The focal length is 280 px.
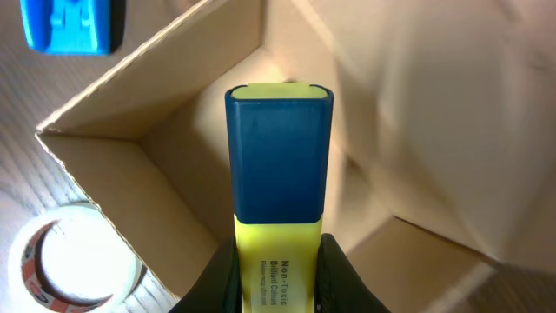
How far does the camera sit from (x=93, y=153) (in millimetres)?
154

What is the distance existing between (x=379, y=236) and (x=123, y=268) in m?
0.208

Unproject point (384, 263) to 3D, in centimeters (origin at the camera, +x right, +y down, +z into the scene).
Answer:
(7.6, 7.5, 19.5)

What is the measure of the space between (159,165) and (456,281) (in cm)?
21.1

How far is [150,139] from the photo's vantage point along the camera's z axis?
22.4 centimetres

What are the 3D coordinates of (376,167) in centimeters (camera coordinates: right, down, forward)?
(7.2, 0.9, 20.1)

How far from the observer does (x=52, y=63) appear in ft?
0.731

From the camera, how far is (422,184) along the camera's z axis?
16.1 cm

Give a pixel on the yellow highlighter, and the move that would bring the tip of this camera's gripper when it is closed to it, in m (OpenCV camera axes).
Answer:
(278, 165), offset (0.001, -0.032, -0.028)

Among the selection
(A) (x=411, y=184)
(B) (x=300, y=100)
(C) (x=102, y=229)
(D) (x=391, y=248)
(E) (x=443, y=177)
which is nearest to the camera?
(B) (x=300, y=100)

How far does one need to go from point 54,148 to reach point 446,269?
0.210 metres

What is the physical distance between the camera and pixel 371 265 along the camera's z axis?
20.3 centimetres

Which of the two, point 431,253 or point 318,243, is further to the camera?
point 431,253

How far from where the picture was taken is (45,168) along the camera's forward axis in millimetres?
224

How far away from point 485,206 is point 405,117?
64 mm

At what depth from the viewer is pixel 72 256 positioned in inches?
8.92

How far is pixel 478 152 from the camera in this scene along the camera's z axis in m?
0.151
